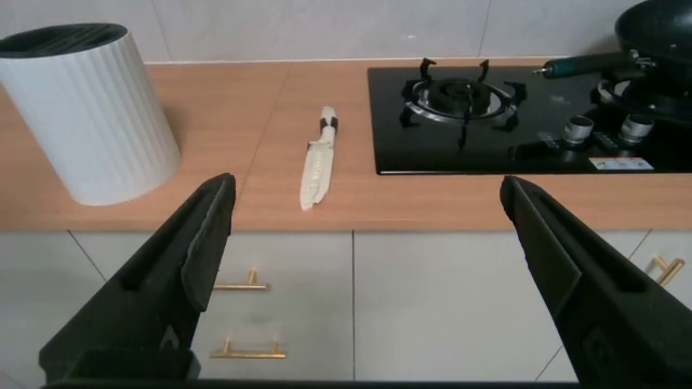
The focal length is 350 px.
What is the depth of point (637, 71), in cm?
65.7
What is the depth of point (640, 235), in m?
0.484
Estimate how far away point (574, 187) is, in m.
0.509
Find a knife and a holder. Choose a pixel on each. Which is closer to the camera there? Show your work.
Knife: at (317, 171), depth ≈ 51.3 cm
Holder: at (91, 113), depth ≈ 41.3 cm
Depths: 41.3 < 51.3
Answer: holder
